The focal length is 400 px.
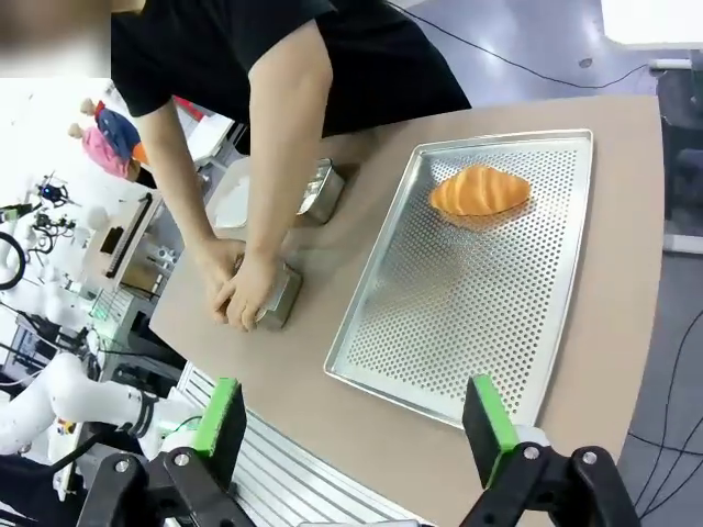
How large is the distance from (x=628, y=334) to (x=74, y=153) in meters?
4.370

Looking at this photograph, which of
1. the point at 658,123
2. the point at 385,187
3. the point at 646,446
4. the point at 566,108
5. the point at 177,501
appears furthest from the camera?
the point at 646,446

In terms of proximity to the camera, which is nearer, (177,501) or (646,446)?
(177,501)

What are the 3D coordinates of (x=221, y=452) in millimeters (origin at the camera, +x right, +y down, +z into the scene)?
(-37, 52, 101)

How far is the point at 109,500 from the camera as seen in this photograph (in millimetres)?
67

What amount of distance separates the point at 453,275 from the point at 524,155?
204mm

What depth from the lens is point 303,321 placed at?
649 mm

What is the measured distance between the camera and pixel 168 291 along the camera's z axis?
110.1 centimetres

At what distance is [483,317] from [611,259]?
0.164m

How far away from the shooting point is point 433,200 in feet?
1.784

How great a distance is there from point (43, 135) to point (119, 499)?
4324 mm

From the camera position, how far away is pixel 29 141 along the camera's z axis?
278.6 centimetres

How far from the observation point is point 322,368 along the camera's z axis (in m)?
0.574

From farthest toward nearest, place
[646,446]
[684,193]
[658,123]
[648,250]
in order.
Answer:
[684,193] > [646,446] > [658,123] > [648,250]

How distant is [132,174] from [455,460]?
170.75 inches

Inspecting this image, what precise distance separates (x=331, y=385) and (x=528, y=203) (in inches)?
14.42

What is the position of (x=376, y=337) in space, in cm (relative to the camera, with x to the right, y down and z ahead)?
(3.3, 9.1, 53.5)

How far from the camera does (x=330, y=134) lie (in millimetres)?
881

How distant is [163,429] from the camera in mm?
894

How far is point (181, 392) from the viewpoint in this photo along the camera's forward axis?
1.068m

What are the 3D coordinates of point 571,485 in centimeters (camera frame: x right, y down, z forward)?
(5.6, 5.5, 7.9)

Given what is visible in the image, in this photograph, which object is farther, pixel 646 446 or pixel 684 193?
pixel 684 193

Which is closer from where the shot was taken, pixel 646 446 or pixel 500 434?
pixel 500 434
